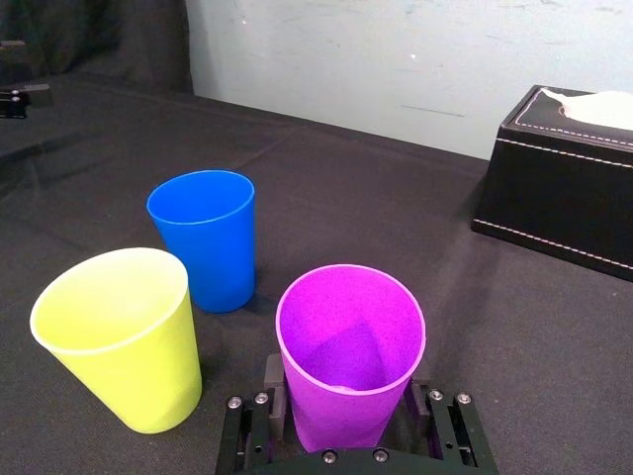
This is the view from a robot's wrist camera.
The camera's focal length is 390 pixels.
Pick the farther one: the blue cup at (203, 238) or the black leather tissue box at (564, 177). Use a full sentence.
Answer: Comparing the black leather tissue box at (564, 177) and the blue cup at (203, 238), the more distant object is the black leather tissue box.
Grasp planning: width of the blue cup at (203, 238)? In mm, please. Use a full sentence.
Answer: Width-wise, the blue cup at (203, 238) comes in at 54 mm.
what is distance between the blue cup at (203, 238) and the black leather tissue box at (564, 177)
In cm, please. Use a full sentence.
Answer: The Euclidean distance from the blue cup at (203, 238) to the black leather tissue box at (564, 177) measures 25.1 cm.
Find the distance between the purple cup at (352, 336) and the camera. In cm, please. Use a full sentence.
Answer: The distance from the camera to the purple cup at (352, 336) is 18.3 cm.
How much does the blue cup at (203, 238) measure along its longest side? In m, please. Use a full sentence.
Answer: In real life, the blue cup at (203, 238) is about 0.092 m long.
